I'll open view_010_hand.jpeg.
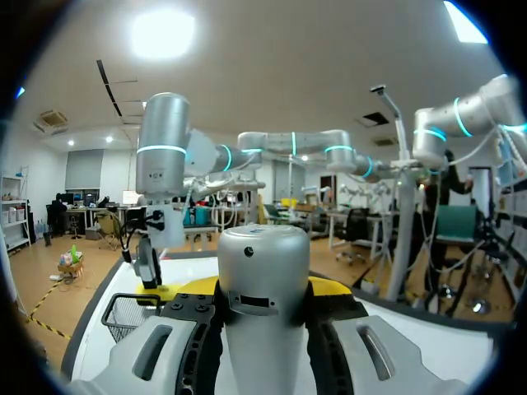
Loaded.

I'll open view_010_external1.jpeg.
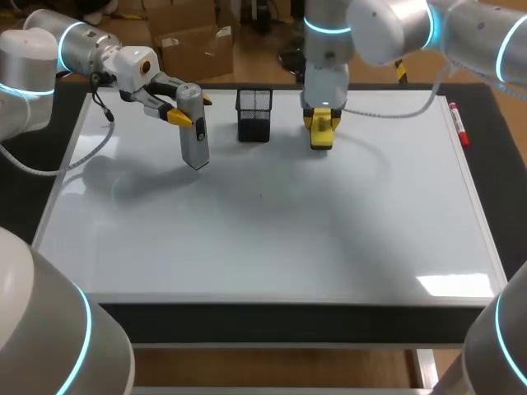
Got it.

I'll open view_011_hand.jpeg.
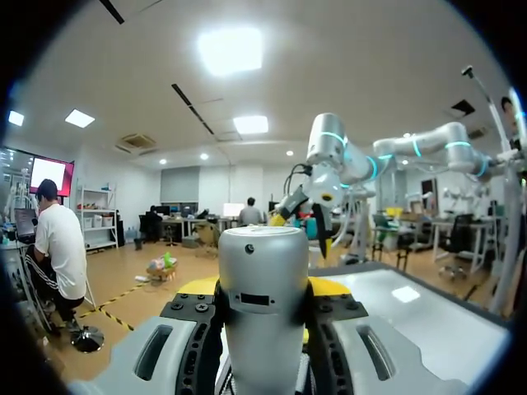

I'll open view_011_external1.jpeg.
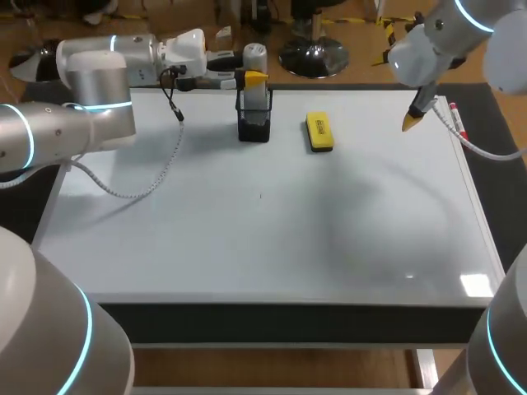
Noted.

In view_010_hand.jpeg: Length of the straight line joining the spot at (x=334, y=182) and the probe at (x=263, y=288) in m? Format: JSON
{"value_m": 5.55}
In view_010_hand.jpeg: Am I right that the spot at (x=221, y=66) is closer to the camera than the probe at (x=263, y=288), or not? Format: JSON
{"value": false}
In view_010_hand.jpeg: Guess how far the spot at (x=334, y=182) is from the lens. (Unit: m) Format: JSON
{"value_m": 5.16}
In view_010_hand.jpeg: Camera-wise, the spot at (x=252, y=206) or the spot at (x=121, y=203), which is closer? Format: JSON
{"value": "spot at (x=252, y=206)"}
